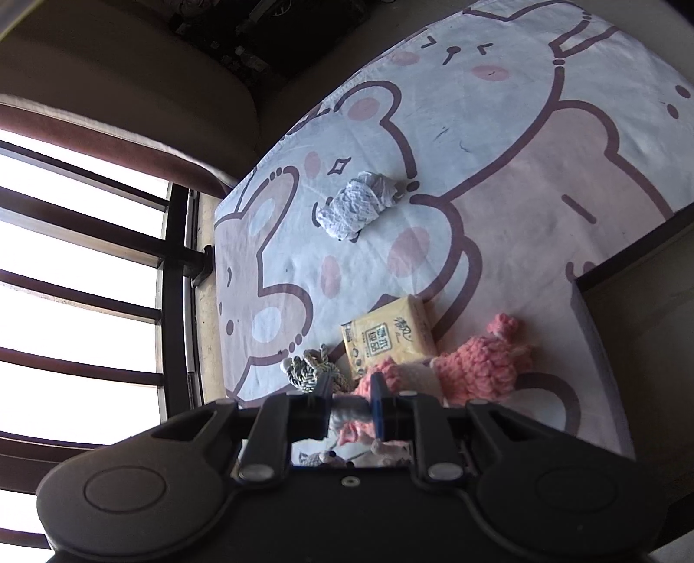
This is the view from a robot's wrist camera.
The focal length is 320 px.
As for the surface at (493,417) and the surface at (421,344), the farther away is the surface at (421,344).
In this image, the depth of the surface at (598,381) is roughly 0.174 m.
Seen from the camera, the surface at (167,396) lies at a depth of 0.466 m.
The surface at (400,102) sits 0.343 m from the camera.
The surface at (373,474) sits 0.057 m from the camera.
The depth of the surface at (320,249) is 0.368 m.
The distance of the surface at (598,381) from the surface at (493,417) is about 0.163 m.
